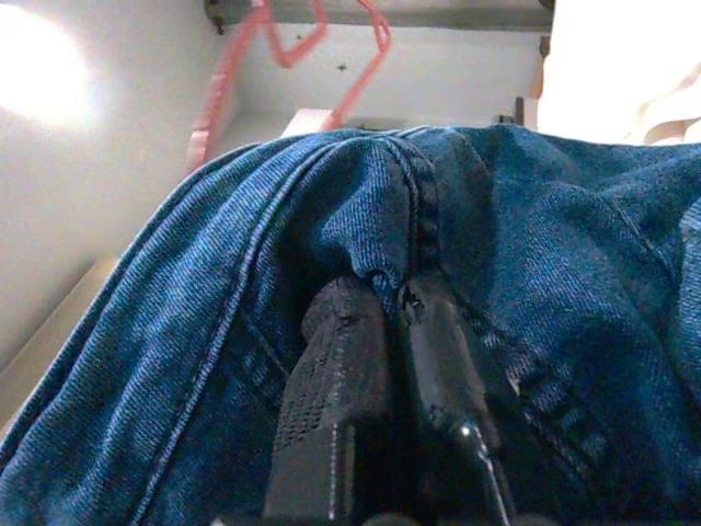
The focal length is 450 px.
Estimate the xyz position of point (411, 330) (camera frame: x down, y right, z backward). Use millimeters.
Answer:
(11, 10, -77)

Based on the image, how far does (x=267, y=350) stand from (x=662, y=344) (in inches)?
3.27

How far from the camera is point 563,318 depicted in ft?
0.303

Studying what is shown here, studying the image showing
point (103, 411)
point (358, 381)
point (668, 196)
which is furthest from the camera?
point (668, 196)

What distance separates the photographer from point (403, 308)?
0.084 metres

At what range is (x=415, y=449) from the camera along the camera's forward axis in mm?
62

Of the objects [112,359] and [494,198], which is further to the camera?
[494,198]

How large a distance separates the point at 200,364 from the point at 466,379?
0.166 feet

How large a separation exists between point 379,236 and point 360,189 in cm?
1.5

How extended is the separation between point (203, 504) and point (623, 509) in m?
0.079

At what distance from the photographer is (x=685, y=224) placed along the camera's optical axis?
110 mm

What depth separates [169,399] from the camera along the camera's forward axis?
0.270ft

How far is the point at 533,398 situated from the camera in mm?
89

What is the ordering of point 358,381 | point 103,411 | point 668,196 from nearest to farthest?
point 358,381 → point 103,411 → point 668,196

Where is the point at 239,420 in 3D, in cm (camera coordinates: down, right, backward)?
(3.0, -2.2, -8.6)

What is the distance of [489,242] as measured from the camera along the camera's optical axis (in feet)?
0.363

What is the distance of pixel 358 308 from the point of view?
0.080 m

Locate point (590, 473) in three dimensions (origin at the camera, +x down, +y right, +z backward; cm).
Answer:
(4.0, 4.5, -8.4)

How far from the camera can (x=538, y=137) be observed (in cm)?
13.9

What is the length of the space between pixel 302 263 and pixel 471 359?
0.044m

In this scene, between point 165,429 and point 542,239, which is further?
point 542,239

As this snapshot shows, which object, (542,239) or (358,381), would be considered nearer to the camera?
(358,381)

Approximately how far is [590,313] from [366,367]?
5.3 centimetres
